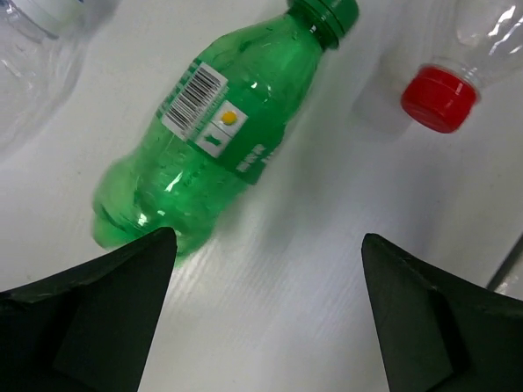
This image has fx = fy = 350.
If you want to line up with the green bottle, is it a left or a right move?
Answer:
Left.
How much reach is still needed along the approach axis to get level with the green bottle?
Answer:
About 2.8 centimetres.
Looking at the image, is the red cap situated on the gripper's left or right?
Answer:
Right.
How far should I advance the hand so its fingertips are level with the red cap?
Answer:
About 5.2 centimetres.
